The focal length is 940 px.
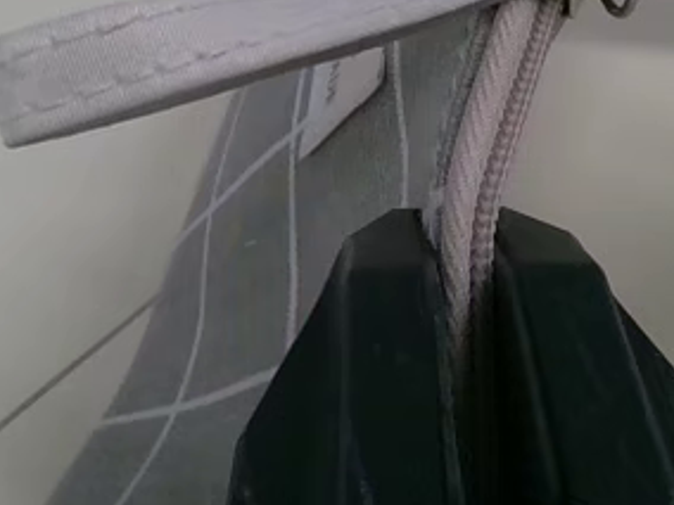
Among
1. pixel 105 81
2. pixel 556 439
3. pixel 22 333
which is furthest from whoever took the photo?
pixel 22 333

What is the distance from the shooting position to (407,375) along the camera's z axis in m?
0.067

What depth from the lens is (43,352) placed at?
0.200m

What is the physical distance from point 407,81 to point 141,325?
0.107m

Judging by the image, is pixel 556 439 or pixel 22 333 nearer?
pixel 556 439

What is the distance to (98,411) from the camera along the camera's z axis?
0.185 m

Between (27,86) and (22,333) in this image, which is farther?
(22,333)

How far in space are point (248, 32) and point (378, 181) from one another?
0.099 feet

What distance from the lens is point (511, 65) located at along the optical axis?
0.090 meters

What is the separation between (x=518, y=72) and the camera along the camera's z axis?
0.091 m

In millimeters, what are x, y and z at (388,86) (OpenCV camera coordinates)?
(7, -22, 120)

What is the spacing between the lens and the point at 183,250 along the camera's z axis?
201mm

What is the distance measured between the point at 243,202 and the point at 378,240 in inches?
3.69

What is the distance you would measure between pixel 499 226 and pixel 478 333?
0.010m

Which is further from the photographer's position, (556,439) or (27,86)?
(27,86)

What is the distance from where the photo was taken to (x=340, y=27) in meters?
0.090

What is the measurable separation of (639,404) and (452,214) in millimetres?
25

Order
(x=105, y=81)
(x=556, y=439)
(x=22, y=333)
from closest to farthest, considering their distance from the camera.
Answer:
1. (x=556, y=439)
2. (x=105, y=81)
3. (x=22, y=333)

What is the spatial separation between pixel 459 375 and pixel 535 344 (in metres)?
0.011

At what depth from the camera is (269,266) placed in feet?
0.473

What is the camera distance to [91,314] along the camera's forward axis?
0.673 feet

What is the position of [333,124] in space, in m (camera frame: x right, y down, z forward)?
(0.000, -0.019, 0.135)

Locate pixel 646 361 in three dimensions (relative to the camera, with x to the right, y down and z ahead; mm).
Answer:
(23, 8, 69)
